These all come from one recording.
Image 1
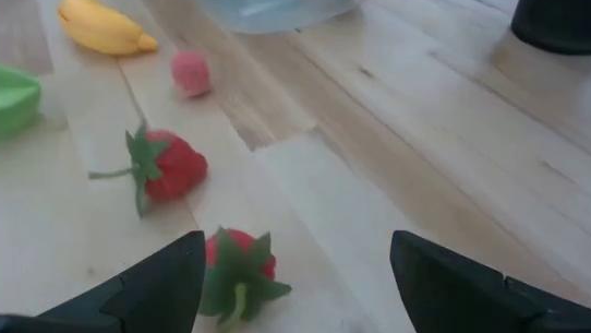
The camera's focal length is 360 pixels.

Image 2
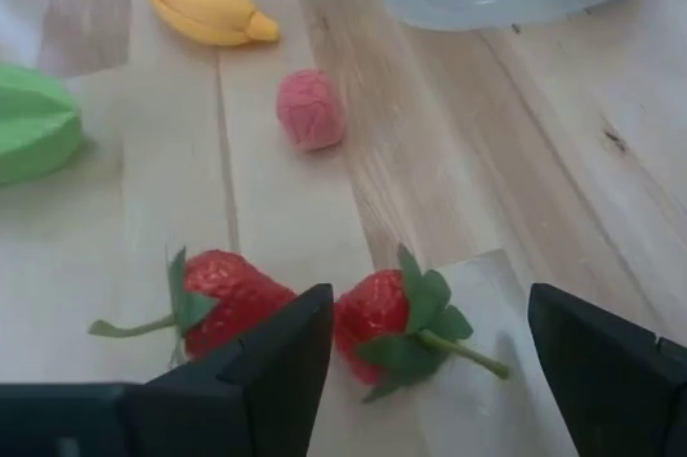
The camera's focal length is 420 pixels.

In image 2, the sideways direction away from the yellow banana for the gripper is right.
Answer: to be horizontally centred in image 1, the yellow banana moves right.
